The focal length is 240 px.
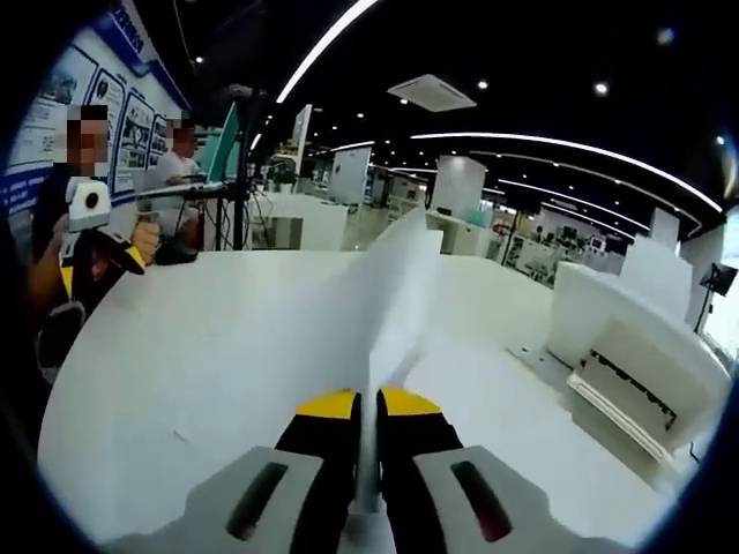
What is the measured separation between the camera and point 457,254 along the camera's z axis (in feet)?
11.23

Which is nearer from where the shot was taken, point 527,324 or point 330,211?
point 527,324

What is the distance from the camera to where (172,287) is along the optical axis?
11.53 inches

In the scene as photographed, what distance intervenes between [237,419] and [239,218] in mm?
778

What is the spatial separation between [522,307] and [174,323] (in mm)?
647

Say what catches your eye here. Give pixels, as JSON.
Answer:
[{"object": "white printer-like box", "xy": [629, 347]}, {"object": "display wall", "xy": [127, 128]}]

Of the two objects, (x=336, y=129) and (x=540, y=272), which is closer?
(x=540, y=272)

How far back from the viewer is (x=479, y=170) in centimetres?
486.7

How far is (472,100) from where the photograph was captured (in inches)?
89.60

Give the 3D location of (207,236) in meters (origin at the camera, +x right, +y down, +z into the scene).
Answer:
(-1.231, -0.346, 1.545)

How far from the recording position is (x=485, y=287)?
56.0 cm

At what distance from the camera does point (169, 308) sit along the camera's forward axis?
0.24 metres

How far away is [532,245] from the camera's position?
13.229 feet

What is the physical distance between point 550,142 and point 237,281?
437.5 cm

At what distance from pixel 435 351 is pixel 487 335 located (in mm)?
116

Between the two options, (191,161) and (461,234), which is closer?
(191,161)

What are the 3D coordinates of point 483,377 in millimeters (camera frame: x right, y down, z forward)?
(133, 112, 243)

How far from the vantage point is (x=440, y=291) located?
0.48 metres
